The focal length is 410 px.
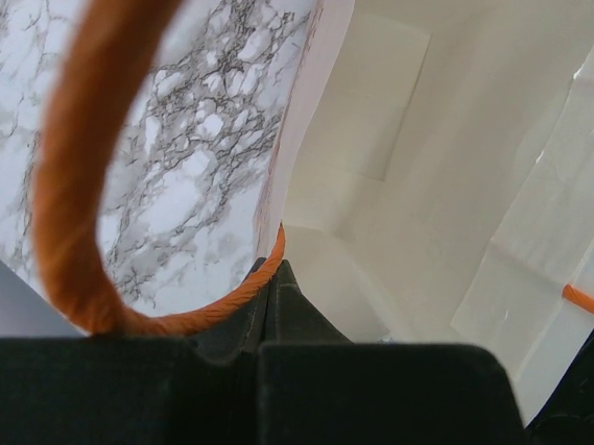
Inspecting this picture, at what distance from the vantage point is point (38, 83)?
0.470 m

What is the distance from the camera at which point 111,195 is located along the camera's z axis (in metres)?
0.458

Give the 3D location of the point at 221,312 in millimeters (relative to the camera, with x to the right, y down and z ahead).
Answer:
(-17, 21, 95)

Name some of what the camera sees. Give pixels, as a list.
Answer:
- orange handle [74,171]

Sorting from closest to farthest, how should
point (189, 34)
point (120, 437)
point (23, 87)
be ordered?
1. point (120, 437)
2. point (189, 34)
3. point (23, 87)

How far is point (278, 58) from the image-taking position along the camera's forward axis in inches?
15.95

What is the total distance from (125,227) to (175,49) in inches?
7.98

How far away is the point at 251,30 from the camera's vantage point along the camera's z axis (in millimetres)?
409

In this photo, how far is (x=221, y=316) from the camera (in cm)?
9.2

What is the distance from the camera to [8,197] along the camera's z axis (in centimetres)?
49.0

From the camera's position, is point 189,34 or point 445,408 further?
point 189,34

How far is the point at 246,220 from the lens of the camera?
425 millimetres

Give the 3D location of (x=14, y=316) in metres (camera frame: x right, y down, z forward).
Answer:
(-0.343, 0.114, 0.487)

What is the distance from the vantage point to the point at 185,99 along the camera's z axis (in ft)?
1.412

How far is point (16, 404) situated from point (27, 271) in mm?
556

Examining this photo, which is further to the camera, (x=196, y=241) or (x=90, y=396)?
(x=196, y=241)
